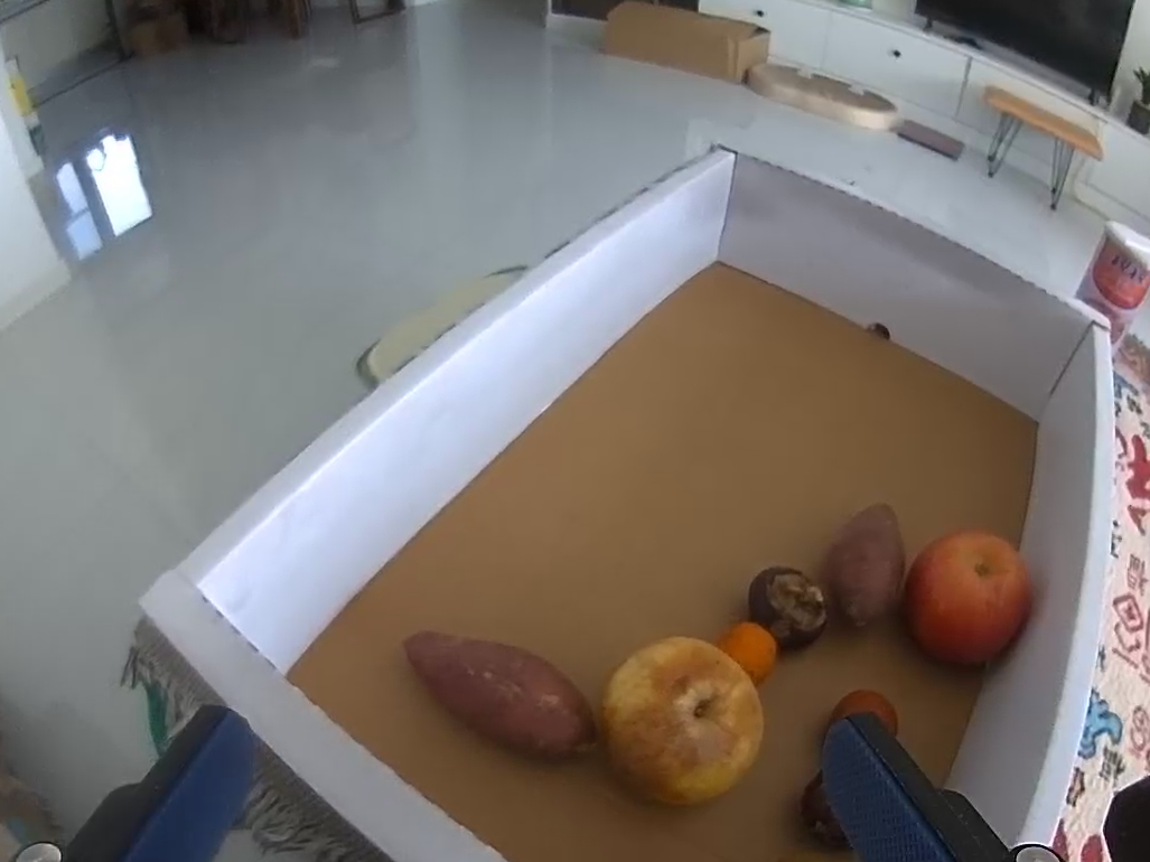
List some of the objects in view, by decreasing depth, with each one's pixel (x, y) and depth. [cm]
- brown cardboard box: [147, 37]; 321.2 cm
- brown cardboard box: [719, 48]; 218.0 cm
- brown potato: [863, 568]; 30.4 cm
- small orange tangerine: [753, 646]; 28.6 cm
- red apple: [968, 595]; 27.4 cm
- brown potato: [511, 696]; 26.7 cm
- yellow apple: [683, 721]; 24.3 cm

